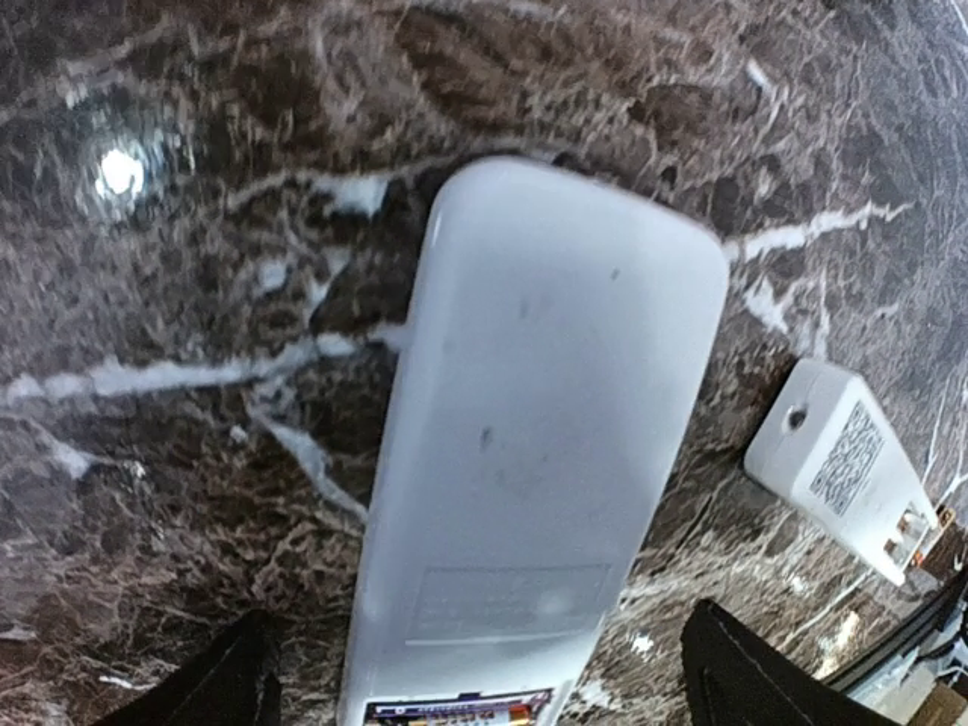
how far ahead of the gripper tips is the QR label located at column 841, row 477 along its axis About 2.6 centimetres.
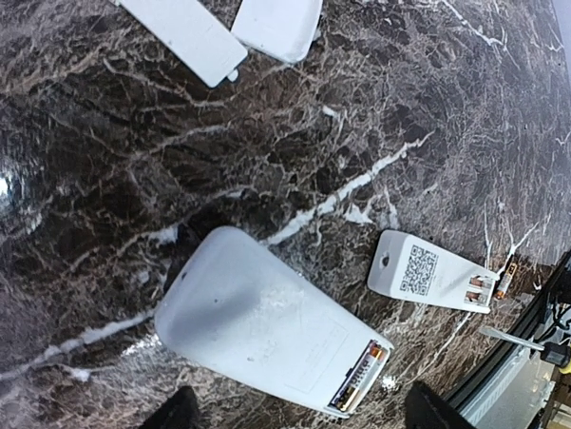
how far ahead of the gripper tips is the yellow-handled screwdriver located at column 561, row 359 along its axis About 3.4 centimetres.
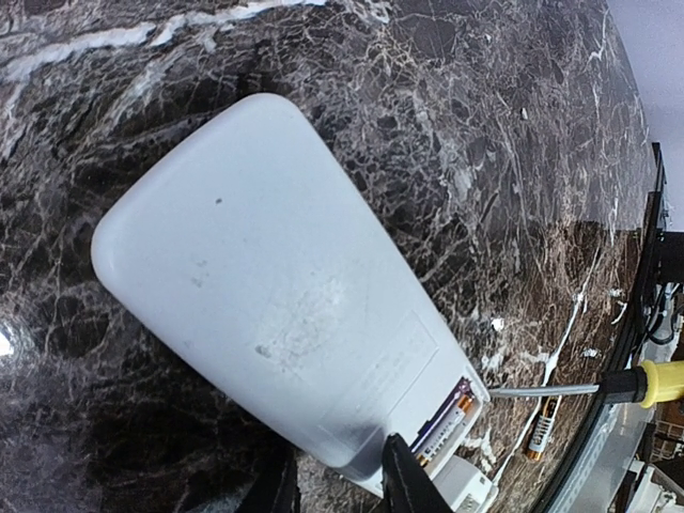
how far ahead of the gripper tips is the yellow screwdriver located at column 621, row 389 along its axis About 1.0 centimetres.
